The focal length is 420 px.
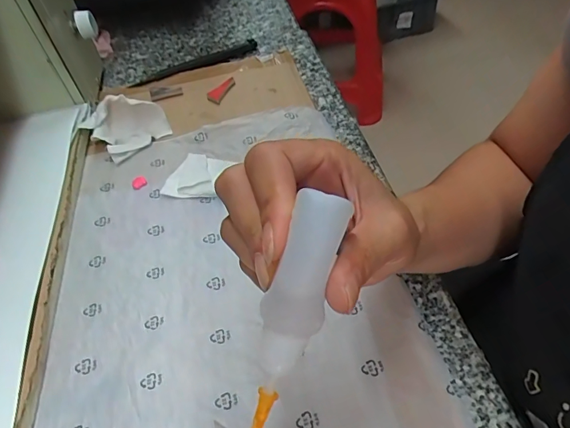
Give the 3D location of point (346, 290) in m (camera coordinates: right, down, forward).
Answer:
(0.020, 0.024, 0.135)

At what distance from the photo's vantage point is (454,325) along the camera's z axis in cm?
26.2

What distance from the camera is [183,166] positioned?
360 mm

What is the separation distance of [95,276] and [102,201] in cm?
7.6

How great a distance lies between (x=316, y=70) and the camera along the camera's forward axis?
1.529 feet

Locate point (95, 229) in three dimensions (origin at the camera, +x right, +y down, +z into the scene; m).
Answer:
(-0.147, 0.012, 0.329)

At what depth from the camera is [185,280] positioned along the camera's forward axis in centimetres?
29.1

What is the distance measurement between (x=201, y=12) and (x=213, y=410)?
54.8 centimetres

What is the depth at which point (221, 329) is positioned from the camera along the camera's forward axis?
0.26 metres

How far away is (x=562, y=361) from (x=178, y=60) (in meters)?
0.48

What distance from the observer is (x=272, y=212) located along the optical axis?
147mm

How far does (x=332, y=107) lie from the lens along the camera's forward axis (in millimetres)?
419

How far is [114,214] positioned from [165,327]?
11.5cm

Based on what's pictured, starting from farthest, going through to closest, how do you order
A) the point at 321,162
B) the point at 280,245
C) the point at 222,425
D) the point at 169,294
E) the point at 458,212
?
1. the point at 169,294
2. the point at 458,212
3. the point at 222,425
4. the point at 321,162
5. the point at 280,245

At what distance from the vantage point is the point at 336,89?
43.7 cm

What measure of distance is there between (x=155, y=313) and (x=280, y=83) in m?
0.27

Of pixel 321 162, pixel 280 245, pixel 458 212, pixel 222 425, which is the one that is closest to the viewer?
pixel 280 245

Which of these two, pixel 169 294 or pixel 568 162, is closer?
pixel 568 162

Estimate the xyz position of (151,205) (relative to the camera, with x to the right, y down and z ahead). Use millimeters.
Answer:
(-106, -7, 338)

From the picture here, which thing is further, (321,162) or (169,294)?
(169,294)

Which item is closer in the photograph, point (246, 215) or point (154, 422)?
point (246, 215)

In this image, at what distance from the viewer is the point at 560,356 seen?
0.760 ft

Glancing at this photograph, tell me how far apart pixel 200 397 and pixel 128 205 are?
17.0 cm
